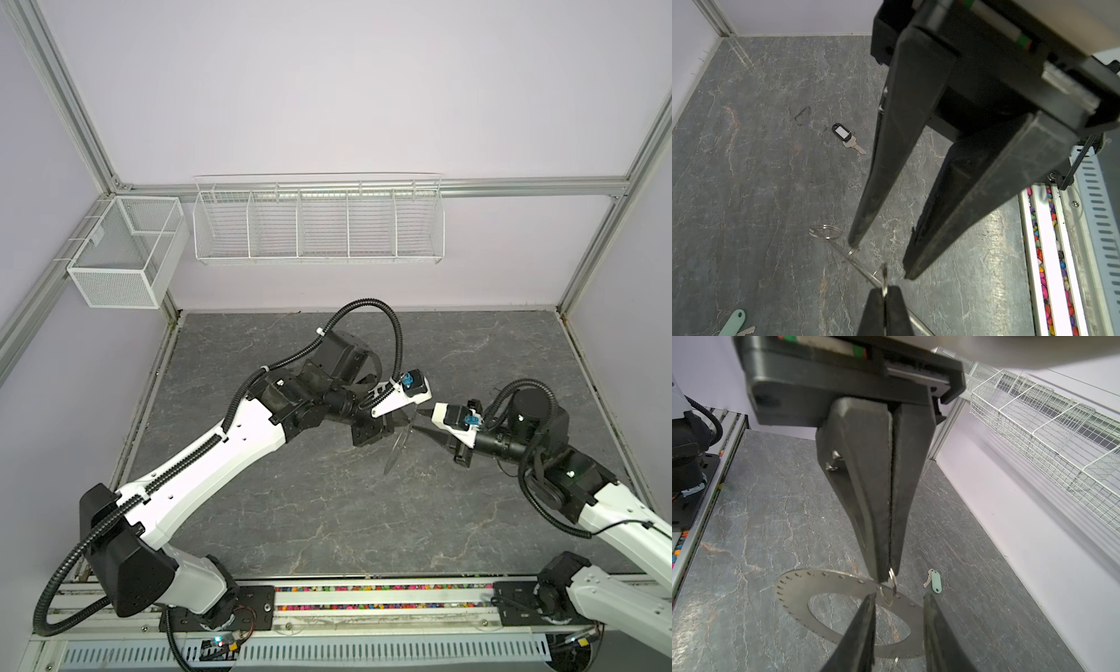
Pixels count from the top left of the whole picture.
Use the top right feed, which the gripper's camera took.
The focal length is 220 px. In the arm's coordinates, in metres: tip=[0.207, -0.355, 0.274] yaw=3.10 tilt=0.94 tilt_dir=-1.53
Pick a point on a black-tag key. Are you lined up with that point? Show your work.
Black-tag key: at (847, 137)
Where the gripper would land, going straight down: (902, 296)
Gap right in the picture: about -0.092 m
Gap up in the picture: about 0.262 m
Picture right, in the arm's axes = (cos(yaw), sin(yaw)) = (cos(3.10), sin(3.10)) = (-0.999, 0.042)
Picture up, in the arm's axes = (-sin(yaw), cos(yaw)) = (-0.042, -0.999)
Move = gap right * picture right + gap up * picture up = -0.092 * (-0.999, 0.042) + 0.262 * (-0.042, -0.999) = (0.081, -0.266) m
Goal = tip + move = (0.207, -0.355) + (0.081, -0.266) = (0.288, -0.621) m
Distance to move = sqrt(0.081^2 + (-0.266)^2) = 0.278 m
Lined up (within 0.02 m)? 0.278 >= 0.02, so no
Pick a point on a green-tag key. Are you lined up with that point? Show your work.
Green-tag key: at (732, 329)
Where the gripper would land, going straight down: (902, 296)
Gap right in the picture: about -0.252 m
Gap up in the picture: about -0.039 m
Picture right, in the arm's axes = (cos(yaw), sin(yaw)) = (cos(3.10), sin(3.10)) = (-0.999, 0.042)
Picture up, in the arm's axes = (-sin(yaw), cos(yaw)) = (-0.042, -0.999)
Move = gap right * picture right + gap up * picture up = -0.252 * (-0.999, 0.042) + (-0.039) * (-0.042, -0.999) = (0.253, 0.028) m
Goal = tip + move = (0.207, -0.355) + (0.253, 0.028) = (0.460, -0.327) m
Distance to move = sqrt(0.253^2 + 0.028^2) = 0.255 m
Lined up (within 0.02 m)? 0.255 >= 0.02, so no
